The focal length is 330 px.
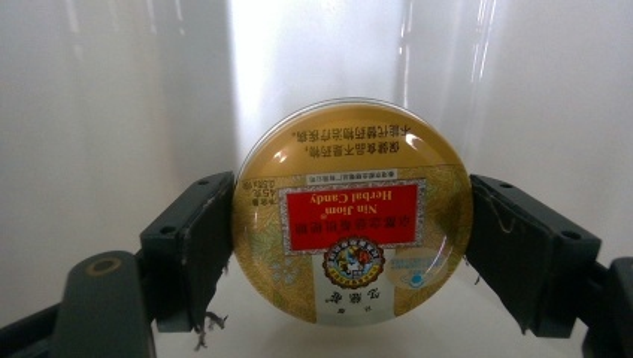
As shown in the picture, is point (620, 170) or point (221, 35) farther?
point (620, 170)

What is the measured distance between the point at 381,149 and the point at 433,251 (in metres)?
0.033

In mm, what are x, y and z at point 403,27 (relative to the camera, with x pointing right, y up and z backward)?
(39, 68, -143)

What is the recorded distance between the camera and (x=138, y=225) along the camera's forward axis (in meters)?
0.166

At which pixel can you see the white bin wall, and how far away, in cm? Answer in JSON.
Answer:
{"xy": [112, 90], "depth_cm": 14.0}

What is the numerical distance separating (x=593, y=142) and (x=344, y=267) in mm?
177

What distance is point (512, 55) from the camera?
0.154 metres

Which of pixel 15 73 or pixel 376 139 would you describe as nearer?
pixel 376 139

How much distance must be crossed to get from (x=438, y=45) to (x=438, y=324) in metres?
0.176

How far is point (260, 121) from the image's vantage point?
15.2cm

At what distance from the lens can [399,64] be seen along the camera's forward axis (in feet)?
0.490

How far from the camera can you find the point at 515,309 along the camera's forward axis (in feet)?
0.257

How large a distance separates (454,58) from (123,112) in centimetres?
15.4

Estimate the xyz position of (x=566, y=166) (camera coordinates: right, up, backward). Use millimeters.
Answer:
(142, 8, -182)

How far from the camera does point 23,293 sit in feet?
0.565

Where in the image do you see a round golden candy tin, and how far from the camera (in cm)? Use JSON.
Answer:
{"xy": [353, 227], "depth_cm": 8.5}

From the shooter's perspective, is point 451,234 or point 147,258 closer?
point 147,258

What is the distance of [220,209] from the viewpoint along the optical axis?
0.083 metres

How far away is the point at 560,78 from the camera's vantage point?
0.527 ft
